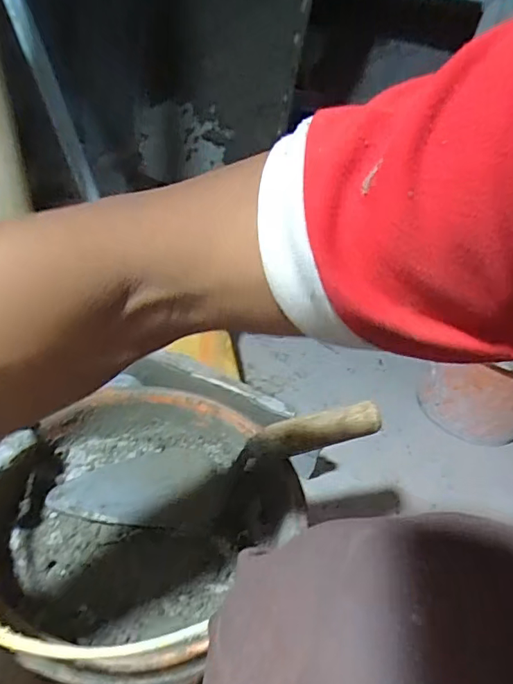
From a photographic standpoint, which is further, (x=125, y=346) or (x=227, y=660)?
(x=125, y=346)

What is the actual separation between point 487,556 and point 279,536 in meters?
0.239

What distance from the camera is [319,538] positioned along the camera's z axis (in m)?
0.200

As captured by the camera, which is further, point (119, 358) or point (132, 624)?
point (132, 624)

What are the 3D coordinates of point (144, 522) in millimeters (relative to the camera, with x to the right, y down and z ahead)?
(-99, 158, 447)

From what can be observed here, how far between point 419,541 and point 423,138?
0.154 meters

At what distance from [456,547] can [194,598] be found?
0.258 m

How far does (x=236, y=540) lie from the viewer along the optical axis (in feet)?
1.492

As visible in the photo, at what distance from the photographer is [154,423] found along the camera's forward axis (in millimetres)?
545

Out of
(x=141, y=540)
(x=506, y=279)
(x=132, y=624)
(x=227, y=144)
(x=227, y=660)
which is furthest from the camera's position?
(x=227, y=144)

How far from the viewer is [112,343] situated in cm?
21.3

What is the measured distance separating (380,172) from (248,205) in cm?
5.1

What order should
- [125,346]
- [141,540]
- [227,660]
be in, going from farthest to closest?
[141,540]
[125,346]
[227,660]

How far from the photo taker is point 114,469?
491 millimetres

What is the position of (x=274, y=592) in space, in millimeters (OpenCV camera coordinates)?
(7, 90, 183)

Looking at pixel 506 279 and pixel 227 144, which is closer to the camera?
pixel 506 279

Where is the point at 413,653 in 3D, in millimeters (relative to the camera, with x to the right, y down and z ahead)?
(47, 92, 151)

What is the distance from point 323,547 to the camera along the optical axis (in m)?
0.194

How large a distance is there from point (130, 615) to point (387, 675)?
0.300 meters

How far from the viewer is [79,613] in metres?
0.385

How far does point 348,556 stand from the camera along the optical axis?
182 millimetres

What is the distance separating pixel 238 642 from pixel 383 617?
0.177 ft

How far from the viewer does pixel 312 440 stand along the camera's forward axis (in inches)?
18.65
